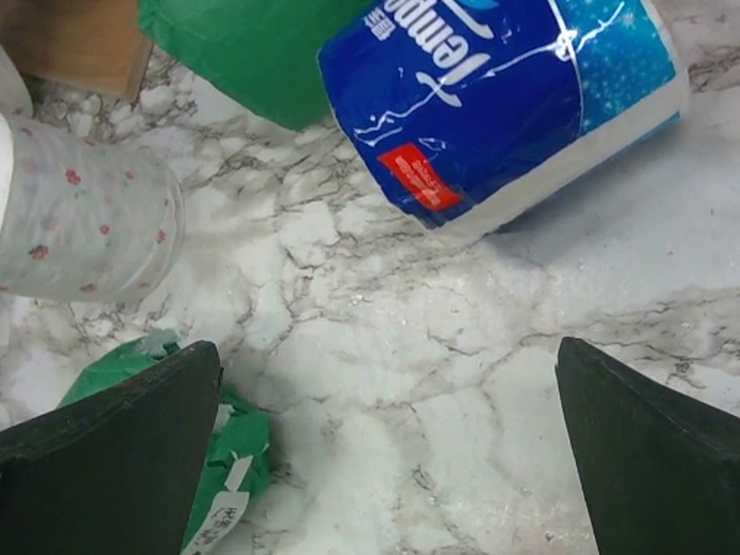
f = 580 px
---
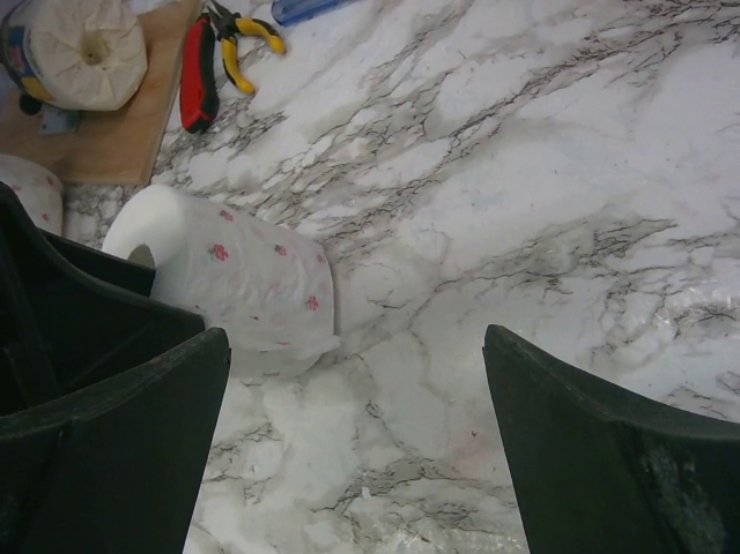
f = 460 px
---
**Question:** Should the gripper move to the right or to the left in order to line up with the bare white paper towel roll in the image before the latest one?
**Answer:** Left

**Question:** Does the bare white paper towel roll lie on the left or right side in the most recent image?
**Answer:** Left

